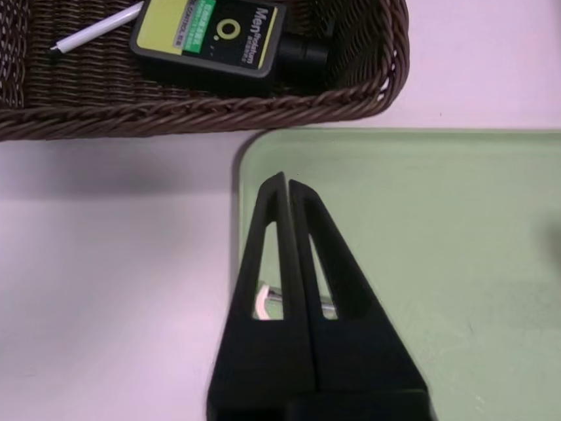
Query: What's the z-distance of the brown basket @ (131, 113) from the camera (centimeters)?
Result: 21.4
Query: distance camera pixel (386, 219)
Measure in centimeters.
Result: 31.0
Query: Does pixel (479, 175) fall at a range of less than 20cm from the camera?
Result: No
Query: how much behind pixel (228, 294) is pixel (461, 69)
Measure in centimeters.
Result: 4.8
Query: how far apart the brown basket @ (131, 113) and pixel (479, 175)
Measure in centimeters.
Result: 24.9
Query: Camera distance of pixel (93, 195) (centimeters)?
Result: 31.1
